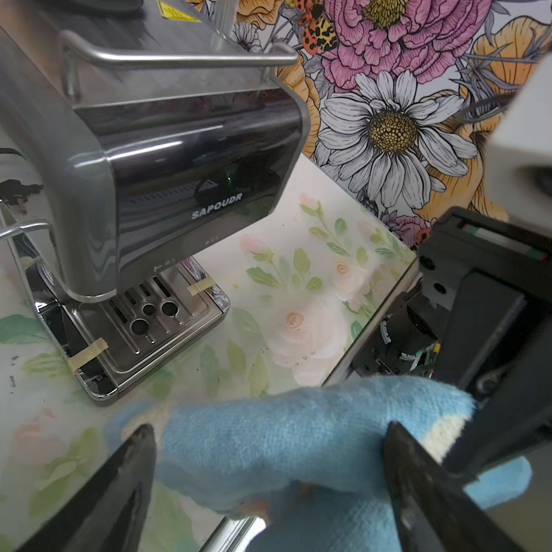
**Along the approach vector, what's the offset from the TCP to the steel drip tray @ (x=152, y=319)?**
Looking down the gripper's axis, the fingertips are behind the steel drip tray @ (x=152, y=319) by 21cm.

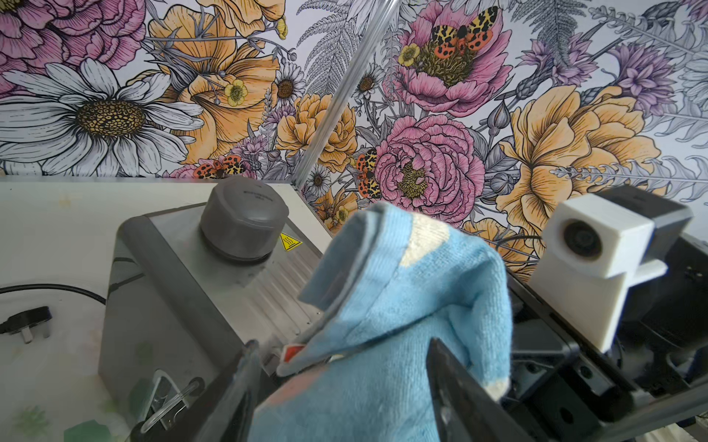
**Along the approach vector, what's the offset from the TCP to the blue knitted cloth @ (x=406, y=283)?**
Looking down the gripper's axis, the fingertips are behind the blue knitted cloth @ (x=406, y=283) by 4cm.

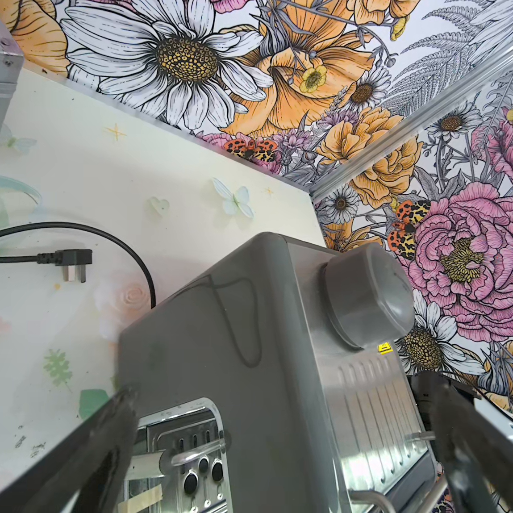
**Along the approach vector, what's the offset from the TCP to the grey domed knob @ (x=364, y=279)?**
Looking down the gripper's axis, the fingertips are behind the grey domed knob @ (x=364, y=279) by 12cm.

